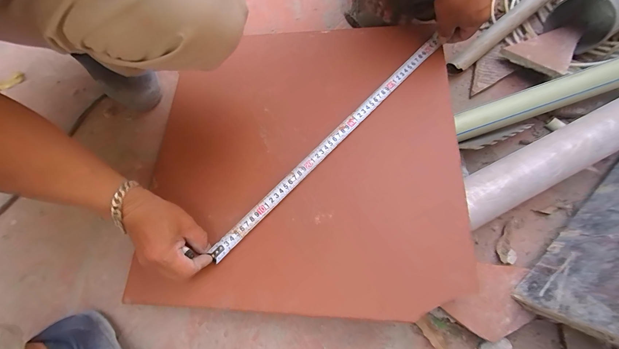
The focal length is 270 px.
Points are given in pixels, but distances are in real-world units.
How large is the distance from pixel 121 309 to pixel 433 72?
0.618 meters

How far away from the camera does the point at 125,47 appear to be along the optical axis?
0.252 meters

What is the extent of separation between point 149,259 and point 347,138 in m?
0.318

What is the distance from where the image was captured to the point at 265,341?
395 mm

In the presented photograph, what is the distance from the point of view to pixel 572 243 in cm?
40.3

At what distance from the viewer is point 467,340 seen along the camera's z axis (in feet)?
1.310

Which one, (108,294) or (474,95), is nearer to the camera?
(108,294)

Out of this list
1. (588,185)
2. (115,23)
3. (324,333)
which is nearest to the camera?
(115,23)

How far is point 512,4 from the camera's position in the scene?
594 mm

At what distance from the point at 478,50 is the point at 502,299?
44.1 cm

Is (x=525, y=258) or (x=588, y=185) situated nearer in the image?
(x=525, y=258)

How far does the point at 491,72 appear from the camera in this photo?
0.539 m

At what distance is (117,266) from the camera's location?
0.425 meters

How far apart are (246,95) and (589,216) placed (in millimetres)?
608

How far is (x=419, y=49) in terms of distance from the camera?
0.476 meters

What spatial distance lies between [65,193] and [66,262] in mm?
225

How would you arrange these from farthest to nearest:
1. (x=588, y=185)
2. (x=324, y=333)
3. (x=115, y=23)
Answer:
(x=588, y=185) → (x=324, y=333) → (x=115, y=23)

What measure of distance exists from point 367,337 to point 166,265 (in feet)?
0.993

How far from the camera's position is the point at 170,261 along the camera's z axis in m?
0.324

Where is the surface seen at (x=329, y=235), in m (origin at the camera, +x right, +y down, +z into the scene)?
(0.028, 0.088, 0.389)

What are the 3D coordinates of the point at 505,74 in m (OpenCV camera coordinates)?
(0.389, -0.199, 0.535)

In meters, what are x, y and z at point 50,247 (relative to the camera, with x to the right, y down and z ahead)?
(-0.421, 0.119, 0.438)

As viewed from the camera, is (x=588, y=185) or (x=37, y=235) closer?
(x=37, y=235)
